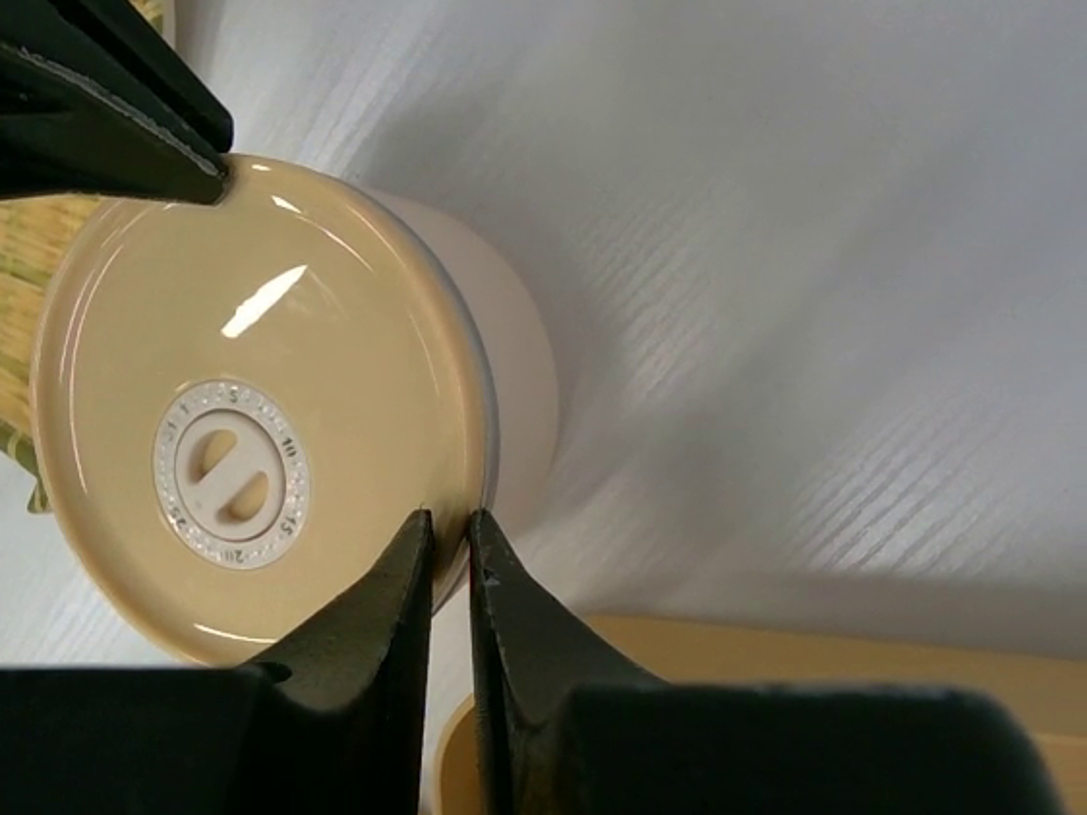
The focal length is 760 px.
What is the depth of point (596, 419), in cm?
20.4
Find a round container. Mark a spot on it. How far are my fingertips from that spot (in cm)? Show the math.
Where the fingertips would meet: pixel (448, 523), depth ≈ 14.9 cm
Round container: pixel (294, 364), depth ≈ 15.6 cm
Ahead = object depth − fingertip depth = 15.6 − 14.9 = 0.7 cm
Right of the fingertips ≈ -3.2 cm
Down from the fingertips ≈ -3.2 cm
Distance = √(ahead² + right² + down²) = √(0.7² + (-3.2)² + (-3.2)²) = 4.6 cm
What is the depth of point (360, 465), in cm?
15.4
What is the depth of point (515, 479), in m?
0.198
